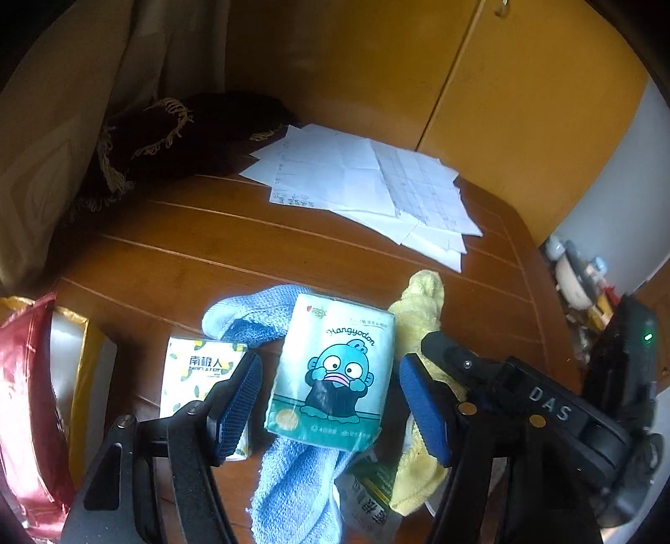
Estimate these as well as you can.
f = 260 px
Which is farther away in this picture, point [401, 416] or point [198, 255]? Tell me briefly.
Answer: It's point [198, 255].
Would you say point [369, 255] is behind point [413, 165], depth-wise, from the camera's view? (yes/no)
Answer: No.
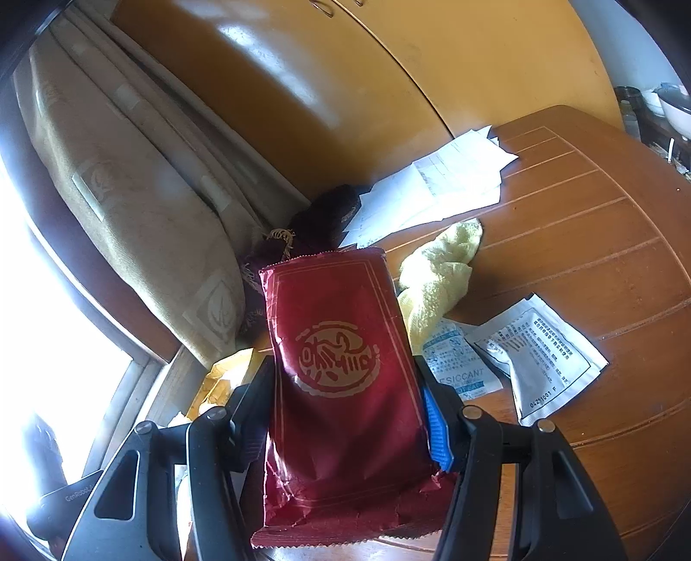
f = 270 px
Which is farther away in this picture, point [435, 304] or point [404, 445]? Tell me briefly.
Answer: It's point [435, 304].
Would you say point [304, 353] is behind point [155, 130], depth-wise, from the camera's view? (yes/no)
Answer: No.
